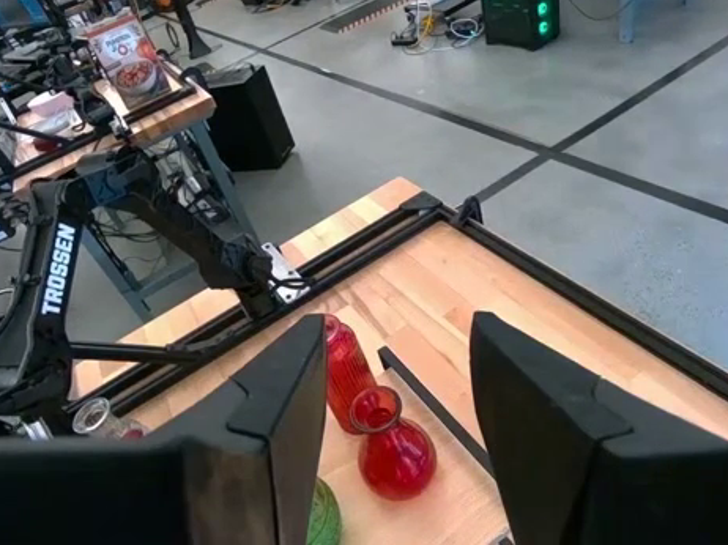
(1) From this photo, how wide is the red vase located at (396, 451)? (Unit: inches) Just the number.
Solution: 2.4
